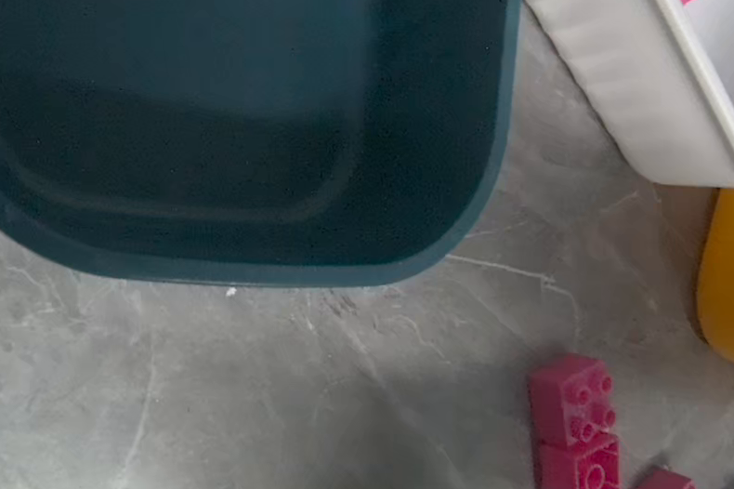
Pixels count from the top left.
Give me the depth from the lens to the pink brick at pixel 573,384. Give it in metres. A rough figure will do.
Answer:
Around 0.29 m.
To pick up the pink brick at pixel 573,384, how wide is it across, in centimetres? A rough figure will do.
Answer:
Best guess: 4 cm.
